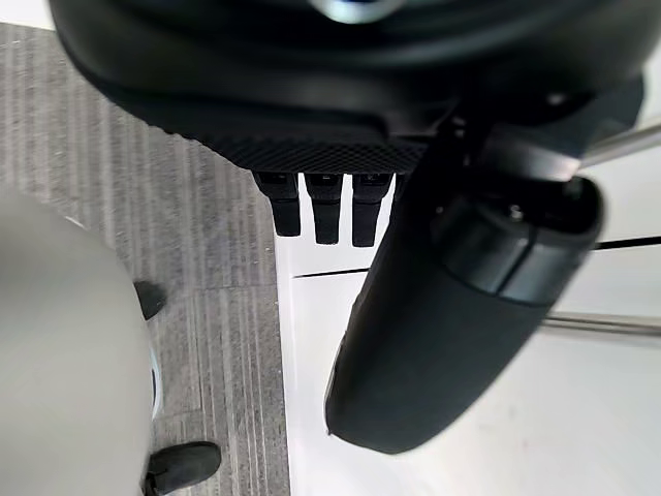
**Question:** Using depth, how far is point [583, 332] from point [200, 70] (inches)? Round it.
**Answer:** roughly 6 inches

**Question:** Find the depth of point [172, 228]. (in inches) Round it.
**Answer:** 21 inches from the camera.

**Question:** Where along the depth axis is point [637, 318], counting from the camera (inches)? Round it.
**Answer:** Estimated at 4 inches.

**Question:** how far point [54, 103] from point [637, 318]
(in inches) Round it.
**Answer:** 29 inches

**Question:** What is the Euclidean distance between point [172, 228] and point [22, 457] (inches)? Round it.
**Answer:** 20 inches

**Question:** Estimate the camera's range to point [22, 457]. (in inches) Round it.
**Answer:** About 4 inches from the camera.

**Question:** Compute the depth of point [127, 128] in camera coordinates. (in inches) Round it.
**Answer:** It's roughly 21 inches from the lens.

